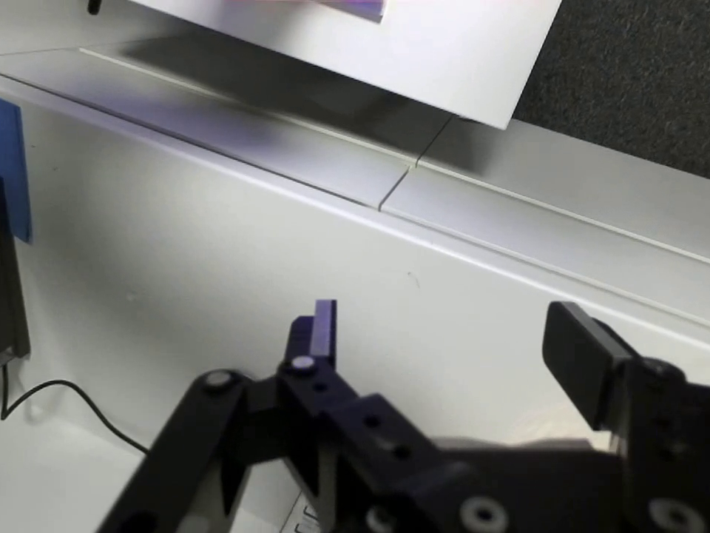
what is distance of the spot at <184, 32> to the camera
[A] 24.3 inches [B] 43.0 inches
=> [B] 43.0 inches
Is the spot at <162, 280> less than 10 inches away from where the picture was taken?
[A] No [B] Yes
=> [A] No
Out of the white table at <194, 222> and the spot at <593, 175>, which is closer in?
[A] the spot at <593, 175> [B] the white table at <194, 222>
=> [B] the white table at <194, 222>
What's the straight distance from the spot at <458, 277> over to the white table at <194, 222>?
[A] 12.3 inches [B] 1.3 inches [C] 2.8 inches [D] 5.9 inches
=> [A] 12.3 inches
